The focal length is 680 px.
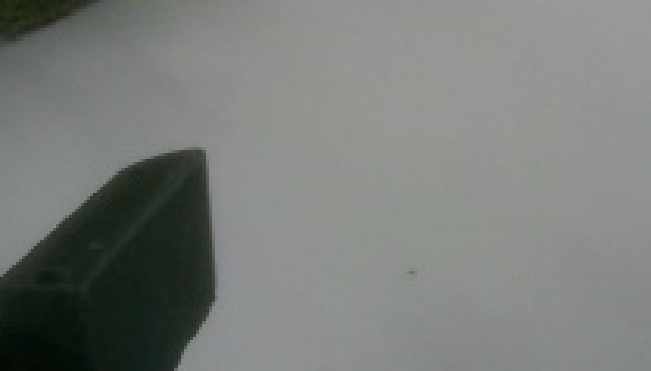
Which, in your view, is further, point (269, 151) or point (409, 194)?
point (269, 151)

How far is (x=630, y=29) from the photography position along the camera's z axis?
0.956 feet

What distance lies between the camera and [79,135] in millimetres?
307

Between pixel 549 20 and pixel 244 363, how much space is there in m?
0.208

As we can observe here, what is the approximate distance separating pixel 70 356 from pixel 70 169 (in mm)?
238

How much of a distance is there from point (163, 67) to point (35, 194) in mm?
86

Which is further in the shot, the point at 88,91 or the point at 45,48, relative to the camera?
the point at 45,48

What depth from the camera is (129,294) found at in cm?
7.7

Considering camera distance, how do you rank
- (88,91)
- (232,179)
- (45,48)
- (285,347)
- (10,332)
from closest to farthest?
1. (10,332)
2. (285,347)
3. (232,179)
4. (88,91)
5. (45,48)

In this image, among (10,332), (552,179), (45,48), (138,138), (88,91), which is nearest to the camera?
(10,332)

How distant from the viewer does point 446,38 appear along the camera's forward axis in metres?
0.311

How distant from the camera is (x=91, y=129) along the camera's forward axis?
0.309 m

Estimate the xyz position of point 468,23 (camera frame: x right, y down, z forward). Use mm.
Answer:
(69, -78, 316)

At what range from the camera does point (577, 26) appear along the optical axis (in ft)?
0.983

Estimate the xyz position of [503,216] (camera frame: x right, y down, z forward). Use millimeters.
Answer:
(62, 11, 233)

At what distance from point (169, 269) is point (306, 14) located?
279 millimetres

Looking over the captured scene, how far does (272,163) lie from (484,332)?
111 millimetres

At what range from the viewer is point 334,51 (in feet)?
1.050

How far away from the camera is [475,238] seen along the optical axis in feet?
0.751

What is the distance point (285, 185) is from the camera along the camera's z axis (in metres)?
0.263

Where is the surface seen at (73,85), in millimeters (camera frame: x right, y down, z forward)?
(-119, -48, 335)

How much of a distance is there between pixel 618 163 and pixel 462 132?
0.061 m

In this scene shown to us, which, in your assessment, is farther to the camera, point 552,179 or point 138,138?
point 138,138
